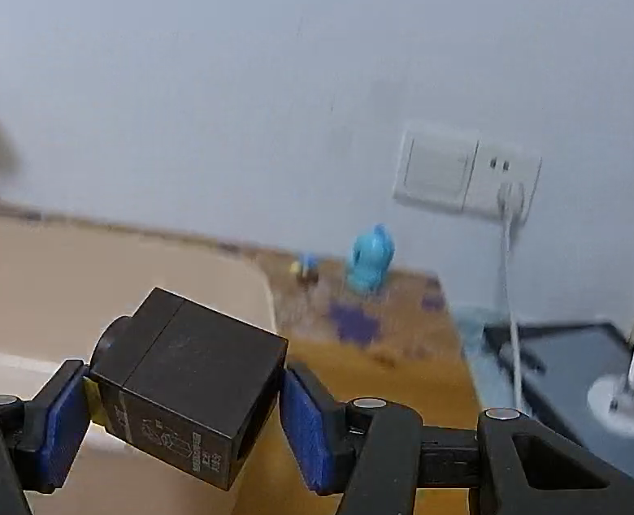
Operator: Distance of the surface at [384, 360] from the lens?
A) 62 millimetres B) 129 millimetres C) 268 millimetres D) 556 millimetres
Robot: D
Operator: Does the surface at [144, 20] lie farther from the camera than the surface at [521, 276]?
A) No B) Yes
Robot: A
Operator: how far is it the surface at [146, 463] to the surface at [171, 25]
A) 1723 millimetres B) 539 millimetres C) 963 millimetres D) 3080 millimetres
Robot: B
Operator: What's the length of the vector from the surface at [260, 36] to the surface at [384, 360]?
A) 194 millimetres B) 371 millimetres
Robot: B
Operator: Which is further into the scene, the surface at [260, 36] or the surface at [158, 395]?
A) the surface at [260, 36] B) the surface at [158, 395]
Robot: A
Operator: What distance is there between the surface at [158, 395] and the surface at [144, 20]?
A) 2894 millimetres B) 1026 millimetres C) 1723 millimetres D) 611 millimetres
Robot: D
